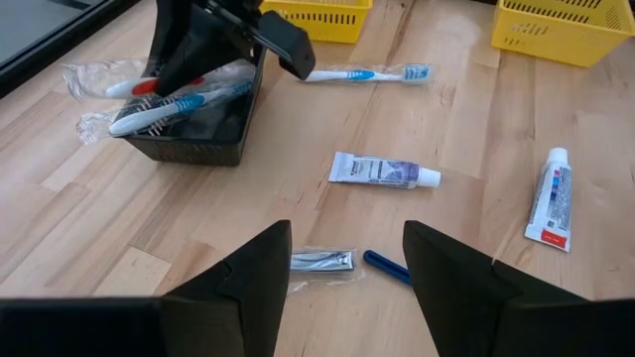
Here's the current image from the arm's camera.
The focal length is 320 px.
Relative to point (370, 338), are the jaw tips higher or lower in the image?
In the image, the jaw tips appear higher than point (370, 338).
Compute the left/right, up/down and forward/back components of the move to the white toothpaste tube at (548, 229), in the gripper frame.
It's 18.8 cm right, 7.9 cm down and 15.0 cm forward.
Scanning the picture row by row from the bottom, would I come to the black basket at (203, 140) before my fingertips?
No.
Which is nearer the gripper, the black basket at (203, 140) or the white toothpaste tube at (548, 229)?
I'd say the black basket.
